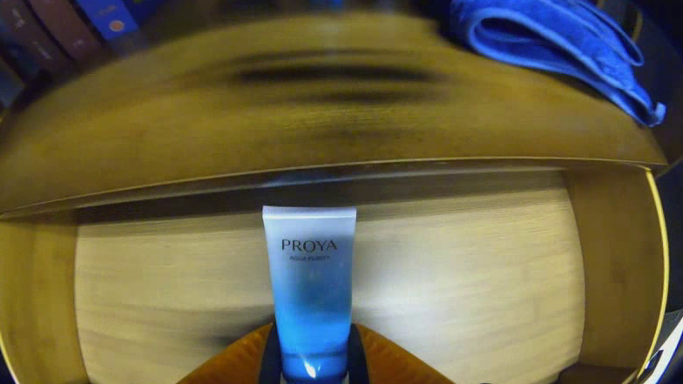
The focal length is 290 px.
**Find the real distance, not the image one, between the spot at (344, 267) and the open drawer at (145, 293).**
Approximately 16.4 centimetres

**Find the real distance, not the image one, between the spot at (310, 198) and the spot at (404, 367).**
Approximately 13.5 centimetres

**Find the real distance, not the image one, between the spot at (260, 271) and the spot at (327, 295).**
Approximately 8.0 centimetres

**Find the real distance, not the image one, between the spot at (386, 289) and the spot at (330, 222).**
Approximately 9.2 centimetres

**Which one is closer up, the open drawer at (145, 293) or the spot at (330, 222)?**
The spot at (330, 222)

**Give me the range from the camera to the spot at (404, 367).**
Approximately 8.5 centimetres

